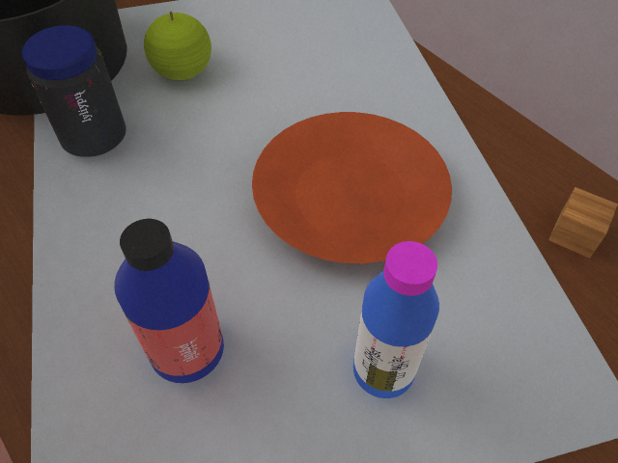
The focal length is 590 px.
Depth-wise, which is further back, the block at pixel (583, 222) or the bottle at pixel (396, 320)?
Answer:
block
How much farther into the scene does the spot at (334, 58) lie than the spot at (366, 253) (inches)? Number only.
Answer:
7.2
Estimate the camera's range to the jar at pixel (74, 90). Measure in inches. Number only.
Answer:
20.9
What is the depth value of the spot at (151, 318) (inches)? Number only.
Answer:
14.8
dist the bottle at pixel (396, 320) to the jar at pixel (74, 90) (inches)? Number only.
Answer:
14.2
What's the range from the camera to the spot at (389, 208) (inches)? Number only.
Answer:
22.0
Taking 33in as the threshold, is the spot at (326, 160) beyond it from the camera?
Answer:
No
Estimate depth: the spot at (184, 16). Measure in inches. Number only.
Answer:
25.0
